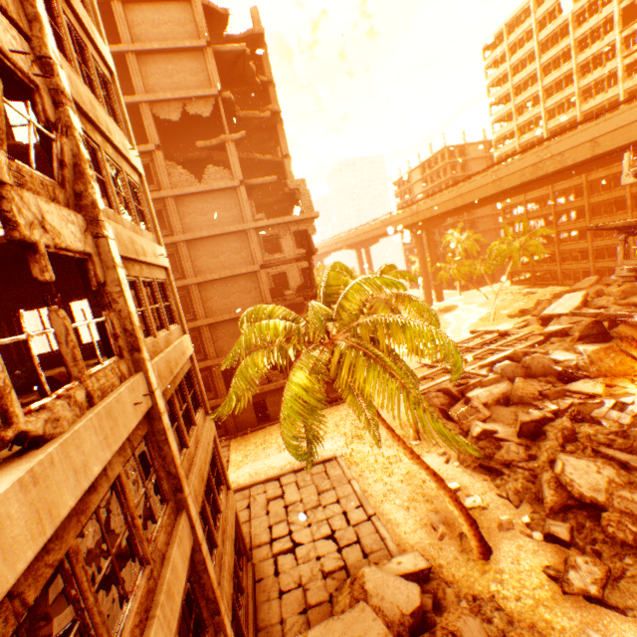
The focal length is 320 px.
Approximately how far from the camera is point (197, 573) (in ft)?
21.9

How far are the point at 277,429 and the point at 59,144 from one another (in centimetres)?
2248

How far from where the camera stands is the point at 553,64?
47.1 m

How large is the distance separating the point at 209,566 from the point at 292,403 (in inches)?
157

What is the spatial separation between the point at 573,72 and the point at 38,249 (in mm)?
62400

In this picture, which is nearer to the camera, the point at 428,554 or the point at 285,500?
the point at 428,554

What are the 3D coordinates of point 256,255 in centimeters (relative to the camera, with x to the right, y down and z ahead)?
(-469, -477, 2403)

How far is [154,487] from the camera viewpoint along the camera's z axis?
21.0ft

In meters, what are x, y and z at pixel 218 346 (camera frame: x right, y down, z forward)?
(-7.64, 2.17, 24.33)

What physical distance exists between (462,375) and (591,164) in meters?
29.8

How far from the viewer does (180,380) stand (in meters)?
9.08

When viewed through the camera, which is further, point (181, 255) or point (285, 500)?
point (181, 255)

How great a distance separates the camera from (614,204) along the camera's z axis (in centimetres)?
4184

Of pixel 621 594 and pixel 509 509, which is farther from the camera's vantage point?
pixel 509 509

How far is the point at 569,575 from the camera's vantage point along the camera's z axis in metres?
9.28

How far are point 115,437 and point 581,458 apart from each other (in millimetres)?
15540

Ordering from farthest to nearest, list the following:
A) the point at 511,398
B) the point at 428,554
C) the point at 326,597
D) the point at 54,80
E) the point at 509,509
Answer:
1. the point at 511,398
2. the point at 509,509
3. the point at 428,554
4. the point at 326,597
5. the point at 54,80

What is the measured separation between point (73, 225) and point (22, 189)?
3.59 feet

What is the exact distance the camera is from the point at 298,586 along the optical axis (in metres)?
11.2

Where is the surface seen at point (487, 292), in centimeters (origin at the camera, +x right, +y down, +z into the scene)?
(3296, -515, 6222)

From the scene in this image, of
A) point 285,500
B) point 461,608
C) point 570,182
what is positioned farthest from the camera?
point 570,182

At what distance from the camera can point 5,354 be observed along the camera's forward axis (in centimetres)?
966

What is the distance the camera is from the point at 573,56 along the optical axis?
41938 millimetres
